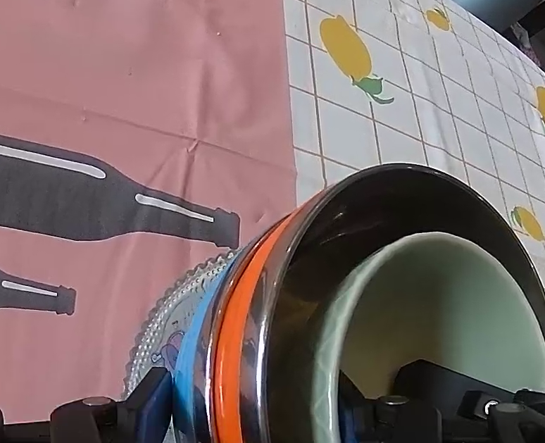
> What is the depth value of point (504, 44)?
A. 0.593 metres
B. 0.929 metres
A.
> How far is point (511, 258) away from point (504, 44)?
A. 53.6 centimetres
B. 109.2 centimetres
A.
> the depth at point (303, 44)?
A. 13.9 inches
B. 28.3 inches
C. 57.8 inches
A.
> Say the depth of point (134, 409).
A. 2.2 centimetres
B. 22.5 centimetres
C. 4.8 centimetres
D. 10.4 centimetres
D.
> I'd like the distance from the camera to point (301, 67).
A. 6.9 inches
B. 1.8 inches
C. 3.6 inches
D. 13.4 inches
D.
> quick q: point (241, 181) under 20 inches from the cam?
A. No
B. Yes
B.
